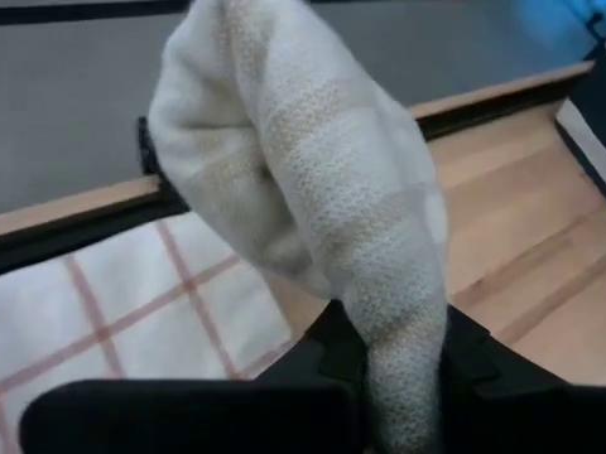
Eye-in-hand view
What's the distance between the spot at [455, 303] and the white towel near [404, 339]? No need to be exact. Use a full sentence. Answer: The spot at [455, 303] and the white towel near [404, 339] sit about 0.28 meters from each other.
Find which of the spot at [201, 235] and the white towel near [404, 339] lies farther from the camera. Use a full sentence. Answer: When the spot at [201, 235] and the white towel near [404, 339] are compared by camera distance, the farther is the spot at [201, 235].
Please tell me whether the spot at [229, 273] or the spot at [356, 196] is farther from the camera. Use a full sentence. Answer: Given the spot at [229, 273] and the spot at [356, 196], the farther one from the lens is the spot at [229, 273].
Guess how far the spot at [133, 313] is from the lens. No need to be exact. Use a full sentence. Answer: The distance between the camera and the spot at [133, 313] comes out to 0.26 meters.
